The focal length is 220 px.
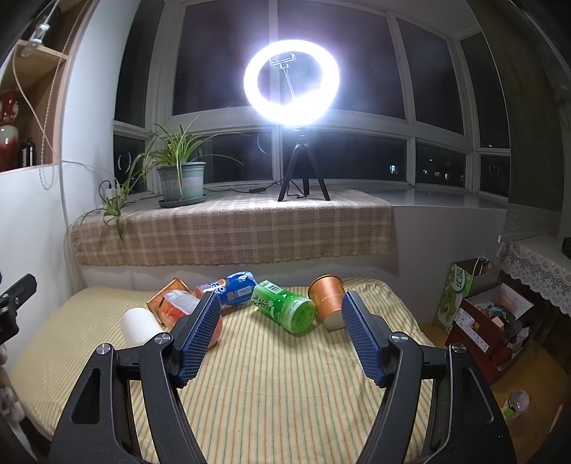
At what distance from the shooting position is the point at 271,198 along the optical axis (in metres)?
0.590

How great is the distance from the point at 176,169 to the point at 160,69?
1012 mm

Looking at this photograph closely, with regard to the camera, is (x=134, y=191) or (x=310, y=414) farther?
(x=134, y=191)

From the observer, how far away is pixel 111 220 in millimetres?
447

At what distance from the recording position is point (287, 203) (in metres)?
0.498

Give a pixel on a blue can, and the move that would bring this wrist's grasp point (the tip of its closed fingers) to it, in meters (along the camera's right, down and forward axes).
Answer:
(232, 289), offset (-0.098, 0.065, 0.284)

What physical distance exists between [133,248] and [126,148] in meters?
0.699

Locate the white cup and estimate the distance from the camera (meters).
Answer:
[136, 326], 0.257 meters

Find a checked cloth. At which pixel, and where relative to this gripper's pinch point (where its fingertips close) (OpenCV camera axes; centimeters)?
[232,232], offset (-11.2, -4.6, 35.2)

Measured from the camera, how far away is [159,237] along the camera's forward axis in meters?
0.471

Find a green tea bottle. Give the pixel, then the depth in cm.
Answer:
(286, 307), 34.3 cm

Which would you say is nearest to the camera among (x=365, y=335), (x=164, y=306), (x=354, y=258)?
(x=365, y=335)

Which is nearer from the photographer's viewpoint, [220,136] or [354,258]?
[354,258]

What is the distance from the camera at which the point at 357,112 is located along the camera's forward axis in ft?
3.698

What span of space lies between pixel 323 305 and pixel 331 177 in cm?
104.7

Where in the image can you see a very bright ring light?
[290,79]

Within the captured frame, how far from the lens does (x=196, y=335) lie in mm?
83

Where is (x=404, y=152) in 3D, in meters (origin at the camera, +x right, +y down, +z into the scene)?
(0.821, -0.564, 1.228)

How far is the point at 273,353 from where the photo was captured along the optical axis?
31.0 cm

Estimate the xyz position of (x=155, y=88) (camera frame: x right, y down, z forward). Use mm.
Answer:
(-739, -870, 908)

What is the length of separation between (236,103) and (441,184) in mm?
1506

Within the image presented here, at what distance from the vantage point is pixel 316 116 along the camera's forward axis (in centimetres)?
49.5
